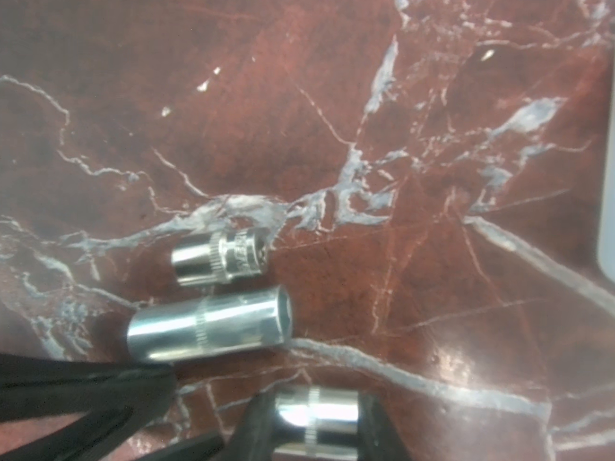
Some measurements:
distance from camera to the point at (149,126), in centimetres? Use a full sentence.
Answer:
From the lens, the point at (149,126) is about 11.0 centimetres away.
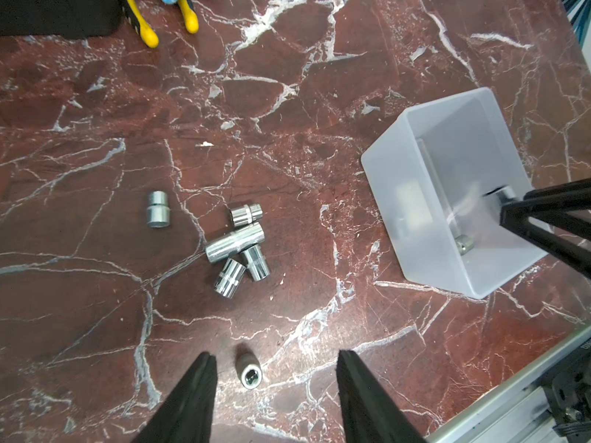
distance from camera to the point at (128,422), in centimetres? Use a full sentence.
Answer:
From the lens, the point at (128,422) is about 16.4 centimetres away.
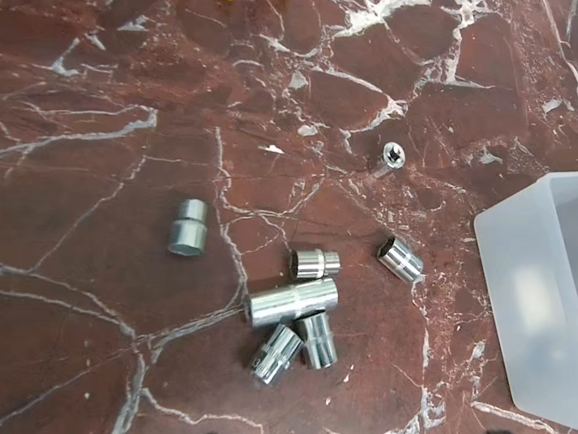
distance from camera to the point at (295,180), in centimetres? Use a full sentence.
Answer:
From the lens, the point at (295,180) is about 24.4 centimetres away.
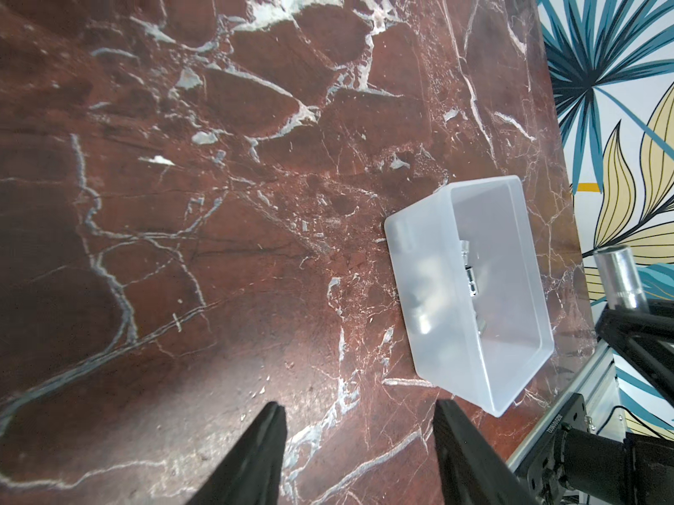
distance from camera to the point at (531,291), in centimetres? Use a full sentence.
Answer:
From the lens, the point at (531,291) is about 23.5 centimetres away.
